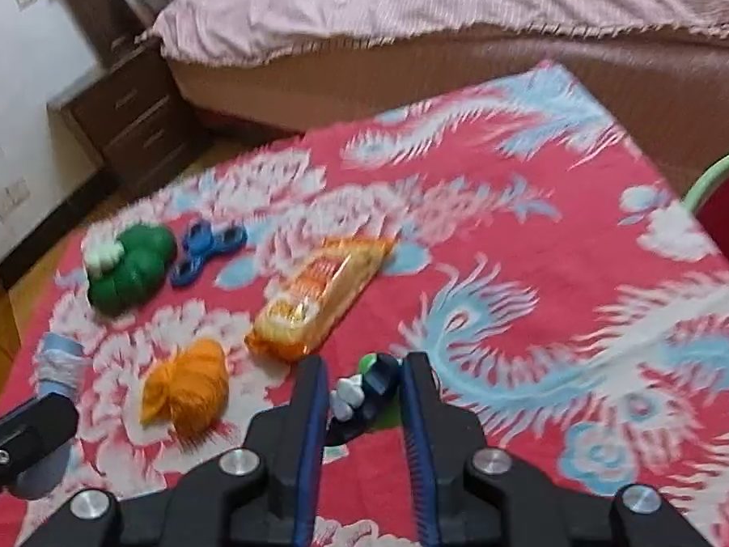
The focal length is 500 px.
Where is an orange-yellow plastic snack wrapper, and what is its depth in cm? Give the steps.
Pixel: (323, 293)
Opposite edges: (266, 355), (358, 236)
Span in the image = √((358 − 266)² + (355 − 236)²) = 150 px
Real span ≈ 9.4 cm
Distance from the camera = focal length × real span ÷ span in the image = 500 × 9.4 ÷ 150 = 31.3 cm
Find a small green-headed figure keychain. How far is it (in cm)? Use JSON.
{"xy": [367, 386], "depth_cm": 12.6}
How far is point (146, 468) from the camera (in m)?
0.260
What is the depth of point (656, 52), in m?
0.588
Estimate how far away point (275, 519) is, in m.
0.071
